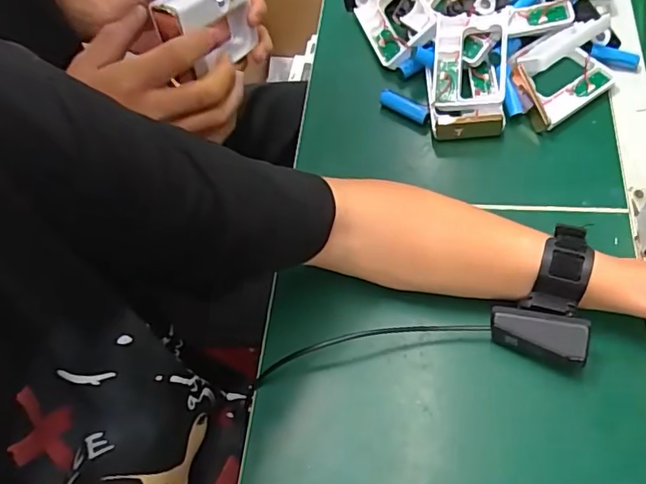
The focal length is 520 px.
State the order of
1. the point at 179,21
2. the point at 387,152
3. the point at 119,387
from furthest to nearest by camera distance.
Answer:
the point at 387,152, the point at 179,21, the point at 119,387

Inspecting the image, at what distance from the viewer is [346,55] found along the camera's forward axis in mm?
561

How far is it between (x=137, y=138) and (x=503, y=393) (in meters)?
0.278

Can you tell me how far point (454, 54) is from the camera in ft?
1.622

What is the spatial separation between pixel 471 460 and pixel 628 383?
0.434ft

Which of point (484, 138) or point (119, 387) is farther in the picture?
point (484, 138)

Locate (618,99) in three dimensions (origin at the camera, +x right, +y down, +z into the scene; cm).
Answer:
(29.3, -14.3, 48.0)

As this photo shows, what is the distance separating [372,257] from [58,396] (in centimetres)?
19.9

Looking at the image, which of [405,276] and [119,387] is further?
[405,276]

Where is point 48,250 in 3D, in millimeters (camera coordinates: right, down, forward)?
(-108, 5, 241)

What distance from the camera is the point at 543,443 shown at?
1.079ft

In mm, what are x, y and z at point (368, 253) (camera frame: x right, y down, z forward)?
(35, 9, 371)

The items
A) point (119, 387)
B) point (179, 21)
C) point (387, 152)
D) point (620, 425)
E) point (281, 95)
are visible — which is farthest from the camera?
point (281, 95)

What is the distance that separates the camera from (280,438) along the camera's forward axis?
37.4cm

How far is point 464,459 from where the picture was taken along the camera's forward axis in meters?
0.333

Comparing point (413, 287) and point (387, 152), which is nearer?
point (413, 287)

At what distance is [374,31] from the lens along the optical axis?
55.9cm

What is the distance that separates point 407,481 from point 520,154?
12.00 inches

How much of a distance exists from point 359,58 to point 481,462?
40.9cm

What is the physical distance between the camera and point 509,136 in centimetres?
47.4

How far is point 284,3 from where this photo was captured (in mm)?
1272

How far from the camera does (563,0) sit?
0.511m

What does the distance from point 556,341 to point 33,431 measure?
0.959ft
